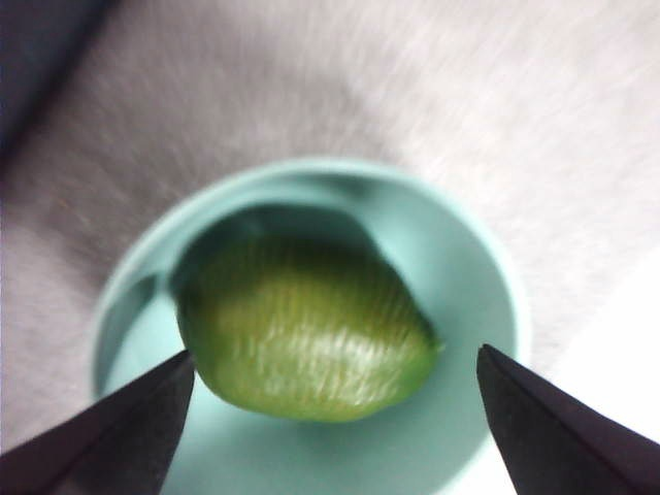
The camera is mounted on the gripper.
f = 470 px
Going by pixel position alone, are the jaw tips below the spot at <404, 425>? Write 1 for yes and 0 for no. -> 0.
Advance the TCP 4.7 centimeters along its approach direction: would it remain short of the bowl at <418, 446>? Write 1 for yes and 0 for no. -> 0
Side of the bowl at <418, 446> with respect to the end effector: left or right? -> Hmm, right.
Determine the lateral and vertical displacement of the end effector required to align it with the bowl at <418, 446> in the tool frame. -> Move the gripper 2.6 centimeters to the right and 4.9 centimeters down.
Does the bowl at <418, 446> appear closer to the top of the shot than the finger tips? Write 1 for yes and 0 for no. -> 0.
